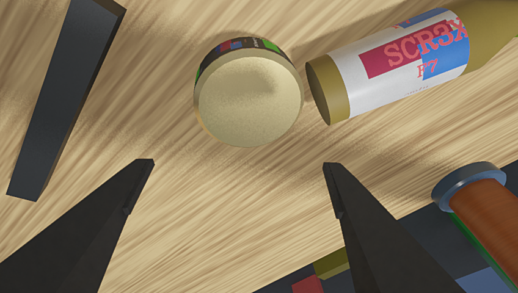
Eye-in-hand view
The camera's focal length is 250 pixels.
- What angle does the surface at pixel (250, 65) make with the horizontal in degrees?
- 0 deg
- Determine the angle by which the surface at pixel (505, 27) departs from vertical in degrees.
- 59 deg
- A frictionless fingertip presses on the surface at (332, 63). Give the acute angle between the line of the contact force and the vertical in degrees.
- 73 deg
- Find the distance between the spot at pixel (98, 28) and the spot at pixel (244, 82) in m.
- 0.094 m
